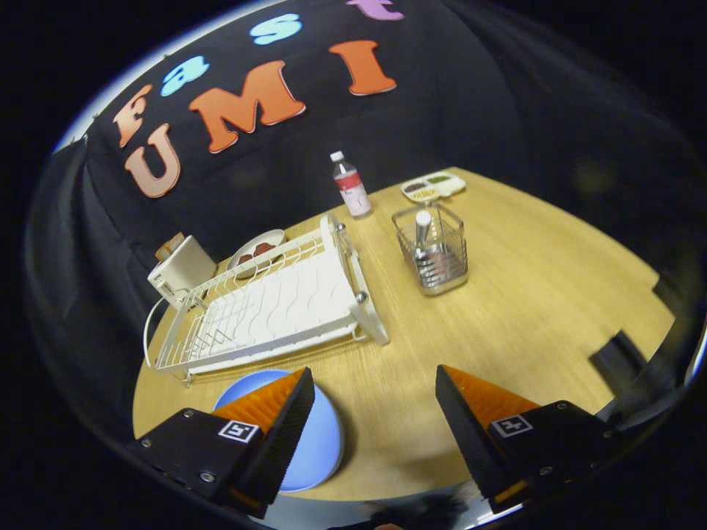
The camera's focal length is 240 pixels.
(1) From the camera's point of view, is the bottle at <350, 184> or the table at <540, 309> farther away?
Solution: It would be the bottle.
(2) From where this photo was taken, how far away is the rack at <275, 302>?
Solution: The rack at <275, 302> sits about 42.1 cm away.
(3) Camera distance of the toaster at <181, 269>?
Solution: I'd estimate 53.0 cm.
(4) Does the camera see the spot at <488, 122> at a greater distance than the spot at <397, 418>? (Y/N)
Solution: Y.
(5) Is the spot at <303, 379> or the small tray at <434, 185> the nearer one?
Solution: Going with the spot at <303, 379>.
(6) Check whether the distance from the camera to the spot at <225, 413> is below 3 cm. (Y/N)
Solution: N.
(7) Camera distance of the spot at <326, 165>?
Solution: It's about 70.7 cm away.
